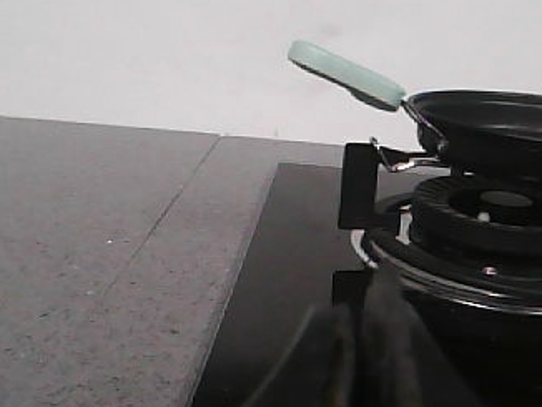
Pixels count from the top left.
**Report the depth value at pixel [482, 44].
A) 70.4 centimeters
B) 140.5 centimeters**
A)

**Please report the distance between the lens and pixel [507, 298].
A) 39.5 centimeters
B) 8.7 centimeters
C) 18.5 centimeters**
A)

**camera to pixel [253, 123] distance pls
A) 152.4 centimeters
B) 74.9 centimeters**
B)

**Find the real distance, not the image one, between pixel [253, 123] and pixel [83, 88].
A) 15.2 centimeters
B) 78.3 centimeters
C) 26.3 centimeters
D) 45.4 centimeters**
A)

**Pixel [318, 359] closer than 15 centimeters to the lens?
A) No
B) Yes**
B)

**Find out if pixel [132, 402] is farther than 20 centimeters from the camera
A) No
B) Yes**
B)

